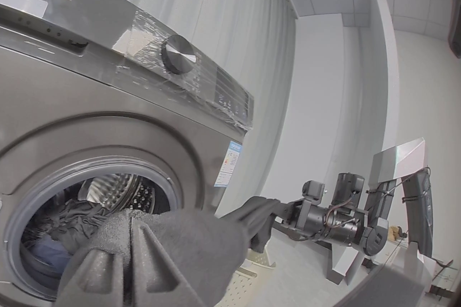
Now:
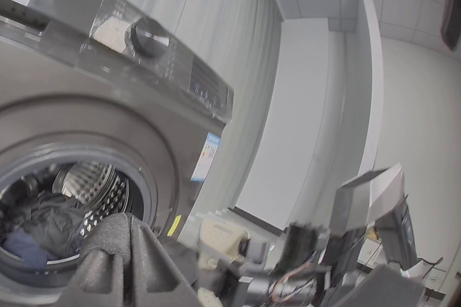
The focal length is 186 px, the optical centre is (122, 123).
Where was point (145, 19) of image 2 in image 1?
[174, 37]
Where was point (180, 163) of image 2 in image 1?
[205, 171]
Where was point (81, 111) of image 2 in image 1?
[116, 127]
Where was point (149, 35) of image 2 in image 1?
[178, 52]
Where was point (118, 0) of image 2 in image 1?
[147, 19]
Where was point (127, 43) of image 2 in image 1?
[158, 60]
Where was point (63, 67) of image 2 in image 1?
[100, 87]
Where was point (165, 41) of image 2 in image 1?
[193, 57]
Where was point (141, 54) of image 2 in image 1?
[170, 71]
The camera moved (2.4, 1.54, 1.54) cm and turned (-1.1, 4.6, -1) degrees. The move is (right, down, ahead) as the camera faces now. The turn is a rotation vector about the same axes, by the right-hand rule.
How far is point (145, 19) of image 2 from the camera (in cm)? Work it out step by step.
In image 1: (174, 37)
Lens distortion: too large to triangulate
Depth ~ 23.4 cm
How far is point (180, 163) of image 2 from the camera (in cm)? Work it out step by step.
In image 1: (205, 171)
Lens distortion: too large to triangulate
Depth ~ 34.9 cm
